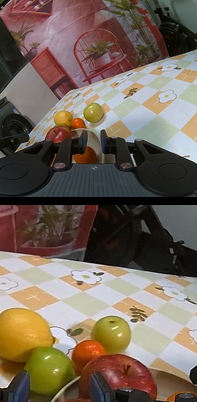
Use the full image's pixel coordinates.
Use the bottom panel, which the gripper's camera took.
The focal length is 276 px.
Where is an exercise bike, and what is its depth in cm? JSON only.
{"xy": [150, 219], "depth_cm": 129.5}
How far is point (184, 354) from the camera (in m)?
0.352
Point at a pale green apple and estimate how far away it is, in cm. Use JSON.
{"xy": [111, 333], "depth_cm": 30.9}
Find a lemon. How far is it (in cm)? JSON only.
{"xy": [21, 334], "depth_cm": 26.8}
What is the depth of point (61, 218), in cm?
124.4
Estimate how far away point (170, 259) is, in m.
1.220
